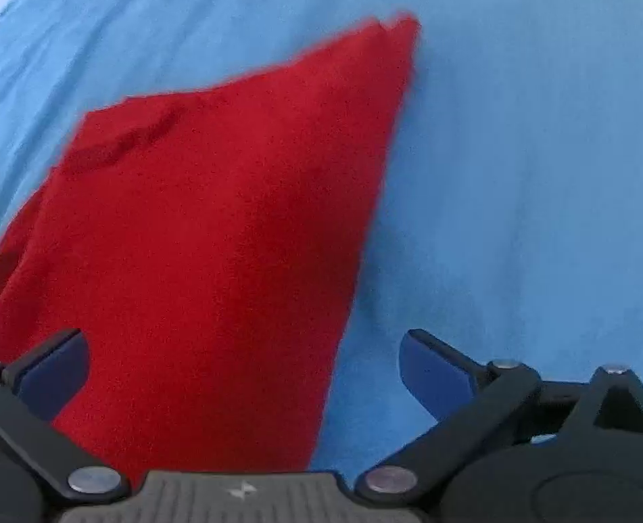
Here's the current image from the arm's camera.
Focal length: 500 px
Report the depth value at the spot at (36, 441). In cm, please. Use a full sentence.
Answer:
The spot at (36, 441) has a depth from the camera of 6.1cm.
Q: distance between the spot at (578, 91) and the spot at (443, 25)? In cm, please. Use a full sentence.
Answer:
Measured in 3D, the distance from the spot at (578, 91) to the spot at (443, 25) is 7.9cm.
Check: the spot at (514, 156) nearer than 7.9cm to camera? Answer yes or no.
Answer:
No.
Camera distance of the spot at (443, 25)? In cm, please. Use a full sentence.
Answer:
Judging by eye, the spot at (443, 25) is 22.2cm from the camera.
